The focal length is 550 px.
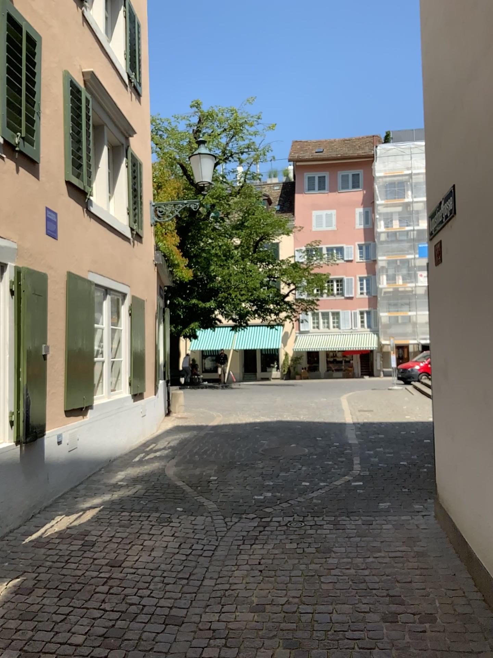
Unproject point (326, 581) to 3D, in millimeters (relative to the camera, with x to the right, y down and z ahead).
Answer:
(505, 1631, 3543)

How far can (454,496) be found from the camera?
12.5ft

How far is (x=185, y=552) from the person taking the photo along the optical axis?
410 cm

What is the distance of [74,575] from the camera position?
3.71 m

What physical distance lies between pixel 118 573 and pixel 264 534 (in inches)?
47.4

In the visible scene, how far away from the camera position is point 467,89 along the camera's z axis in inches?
129

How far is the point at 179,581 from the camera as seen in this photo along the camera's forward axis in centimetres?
365

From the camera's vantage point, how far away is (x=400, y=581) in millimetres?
3475

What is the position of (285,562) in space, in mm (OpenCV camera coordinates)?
(262, 1649, 3855)

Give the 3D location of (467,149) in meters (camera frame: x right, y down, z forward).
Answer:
(1.35, -1.09, 3.38)

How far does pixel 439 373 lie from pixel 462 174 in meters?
1.41

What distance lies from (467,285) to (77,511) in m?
3.78

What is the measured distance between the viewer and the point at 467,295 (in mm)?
3699

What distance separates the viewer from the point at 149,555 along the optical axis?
4051mm

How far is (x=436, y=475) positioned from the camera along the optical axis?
4133 millimetres
